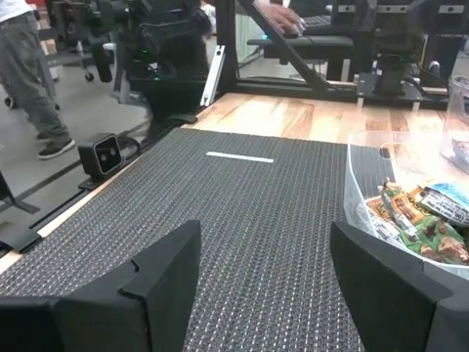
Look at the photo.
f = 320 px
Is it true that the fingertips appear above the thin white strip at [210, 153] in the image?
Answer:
No.
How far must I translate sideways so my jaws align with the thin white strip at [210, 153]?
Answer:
5.3 centimeters to the left.
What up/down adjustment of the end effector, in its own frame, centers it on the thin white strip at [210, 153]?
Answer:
8.1 centimeters down.
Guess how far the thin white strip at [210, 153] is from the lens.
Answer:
49.0 centimeters.
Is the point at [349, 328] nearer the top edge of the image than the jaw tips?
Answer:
No.
